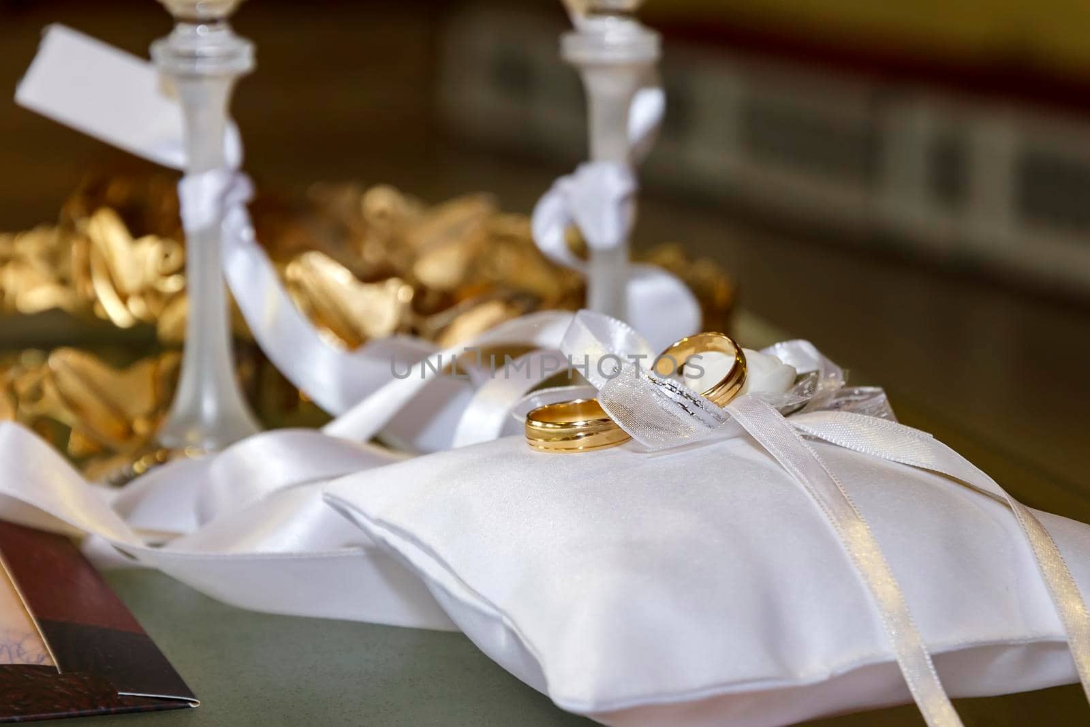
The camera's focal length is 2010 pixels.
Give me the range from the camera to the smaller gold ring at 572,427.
40.6 centimetres
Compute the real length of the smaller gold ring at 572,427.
2.0 centimetres
